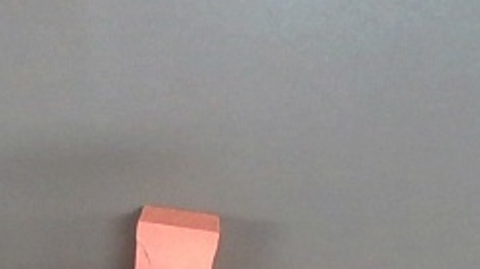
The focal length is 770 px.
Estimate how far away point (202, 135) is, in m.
0.584
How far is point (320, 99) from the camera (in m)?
0.574
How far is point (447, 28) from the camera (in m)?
0.558
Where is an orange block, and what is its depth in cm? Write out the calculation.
Pixel: (176, 240)
Endpoints: (137, 254), (211, 265)
Size in pixels = sqrt((211 - 137)**2 + (265 - 254)**2) = 75 px
Actual size ~ 5.3 cm
Depth = focal length * actual size / size in pixels = 770 * 5.3 / 75 = 54.4 cm
